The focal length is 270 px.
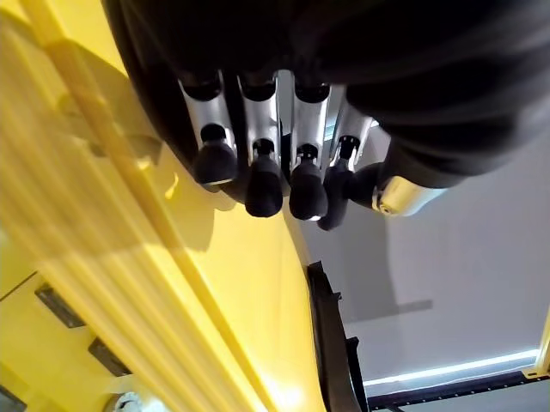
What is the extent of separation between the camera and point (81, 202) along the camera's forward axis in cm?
8.8

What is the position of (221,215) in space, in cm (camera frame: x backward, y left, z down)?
(-13.9, 3.1, -0.4)

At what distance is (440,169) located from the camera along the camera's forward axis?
74 mm

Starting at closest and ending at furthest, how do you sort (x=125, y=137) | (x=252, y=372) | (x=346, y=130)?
(x=125, y=137) < (x=346, y=130) < (x=252, y=372)

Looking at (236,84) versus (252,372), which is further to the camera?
(252,372)

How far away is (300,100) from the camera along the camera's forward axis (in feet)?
0.31

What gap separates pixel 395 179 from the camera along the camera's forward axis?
89 millimetres

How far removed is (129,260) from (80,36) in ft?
0.23

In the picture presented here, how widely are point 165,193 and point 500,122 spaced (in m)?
0.10

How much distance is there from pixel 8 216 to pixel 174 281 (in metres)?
0.06

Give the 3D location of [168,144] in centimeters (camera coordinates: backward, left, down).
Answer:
(-9.9, 4.2, -2.9)

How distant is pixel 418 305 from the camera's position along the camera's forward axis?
106.3cm

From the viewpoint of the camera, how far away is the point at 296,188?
0.11m

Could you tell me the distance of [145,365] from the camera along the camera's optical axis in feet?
0.41

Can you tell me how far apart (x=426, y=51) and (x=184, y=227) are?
0.304ft

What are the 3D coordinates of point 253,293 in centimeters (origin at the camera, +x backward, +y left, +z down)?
(-16.5, 1.7, 4.3)

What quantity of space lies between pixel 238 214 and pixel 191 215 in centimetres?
5.5

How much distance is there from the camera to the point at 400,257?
3.119 ft

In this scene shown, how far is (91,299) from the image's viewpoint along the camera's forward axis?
0.344 ft

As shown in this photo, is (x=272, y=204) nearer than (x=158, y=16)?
No

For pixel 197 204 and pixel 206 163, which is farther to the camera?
pixel 197 204

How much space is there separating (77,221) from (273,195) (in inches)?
2.65

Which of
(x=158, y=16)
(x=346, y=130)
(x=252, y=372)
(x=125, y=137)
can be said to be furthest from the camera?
(x=252, y=372)
